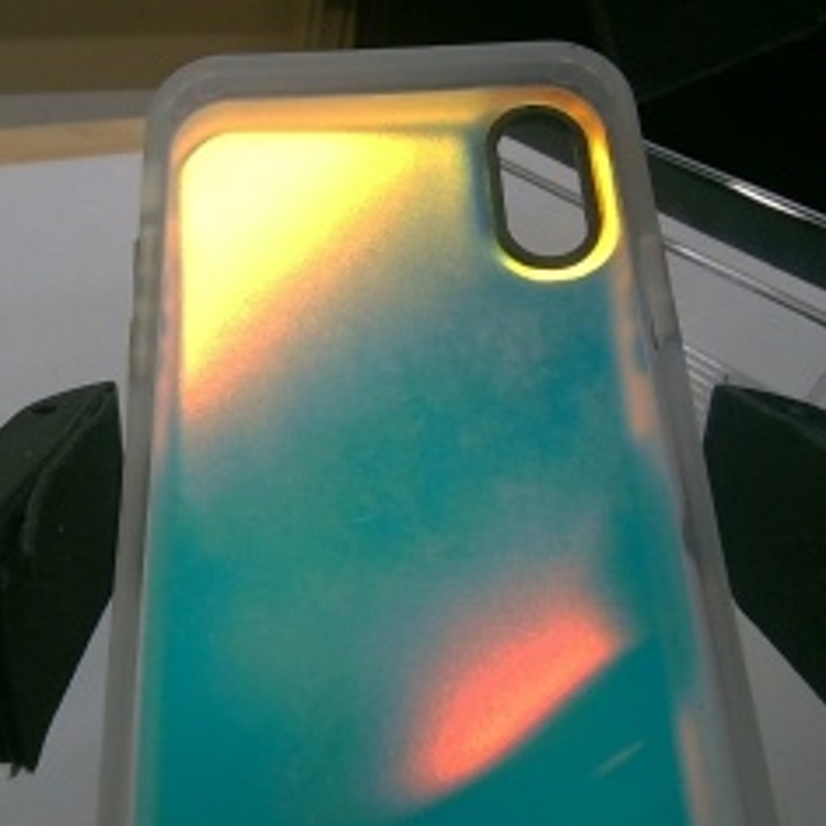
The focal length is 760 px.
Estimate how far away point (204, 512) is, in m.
0.09
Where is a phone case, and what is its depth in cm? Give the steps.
Location: (428, 659)
Endpoints: (128, 444), (695, 440)
Span in the image = sqrt((695 - 128)^2 + (444 - 440)^2) = 567 px
Real span: about 6.5 cm
Distance from the camera = focal length * real span / span in the image = 760 * 6.5 / 567 = 8.7 cm
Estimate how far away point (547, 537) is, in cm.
8.5
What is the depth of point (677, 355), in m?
0.09
